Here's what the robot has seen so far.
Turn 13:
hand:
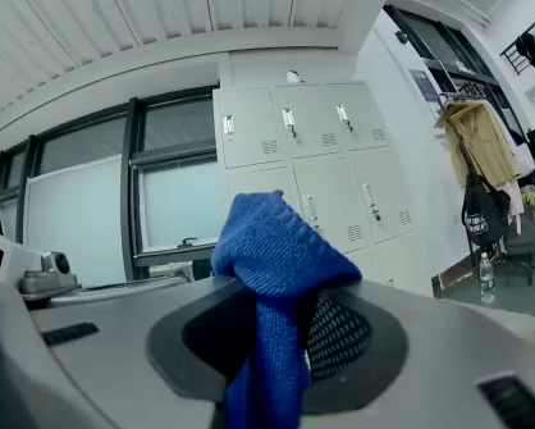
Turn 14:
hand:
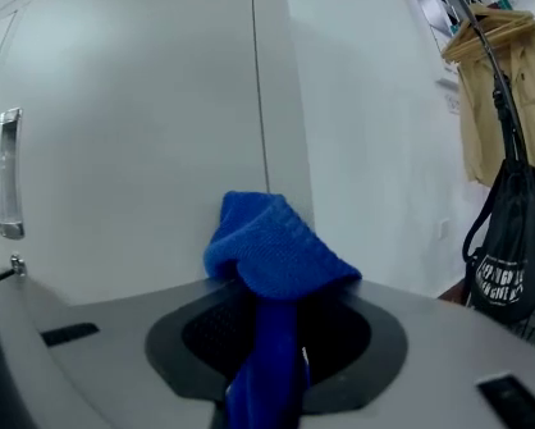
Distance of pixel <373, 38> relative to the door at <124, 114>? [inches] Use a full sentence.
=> In the real scene, the door at <124, 114> and pixel <373, 38> are separated by 39.2in, point to point.
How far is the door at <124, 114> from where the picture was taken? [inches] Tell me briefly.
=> The camera depth at the door at <124, 114> is 4.1in.
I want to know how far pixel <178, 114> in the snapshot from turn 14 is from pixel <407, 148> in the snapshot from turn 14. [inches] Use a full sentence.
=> Pixel <178, 114> in the snapshot from turn 14 and pixel <407, 148> in the snapshot from turn 14 are 34.5in apart.
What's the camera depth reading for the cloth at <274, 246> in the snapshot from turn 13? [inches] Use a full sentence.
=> Seen from the camera, the cloth at <274, 246> in the snapshot from turn 13 lies at a depth of 3.3in.
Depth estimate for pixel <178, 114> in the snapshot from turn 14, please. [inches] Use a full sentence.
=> From the lens, pixel <178, 114> in the snapshot from turn 14 is about 4.4in away.
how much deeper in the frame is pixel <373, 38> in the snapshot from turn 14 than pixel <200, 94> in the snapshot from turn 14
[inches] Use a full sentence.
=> The offset in depth of pixel <373, 38> in the snapshot from turn 14 relative to pixel <200, 94> in the snapshot from turn 14 is 17.5in.
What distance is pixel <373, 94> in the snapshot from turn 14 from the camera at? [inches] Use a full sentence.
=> Seen from the camera, pixel <373, 94> in the snapshot from turn 14 lies at a depth of 23.4in.
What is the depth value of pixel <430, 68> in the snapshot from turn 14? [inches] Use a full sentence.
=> Along the camera's viewing axis, pixel <430, 68> in the snapshot from turn 14 is 25.5in out.
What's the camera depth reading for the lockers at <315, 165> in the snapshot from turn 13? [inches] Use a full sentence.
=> The z-distance from the camera to the lockers at <315, 165> in the snapshot from turn 13 is 32.4in.
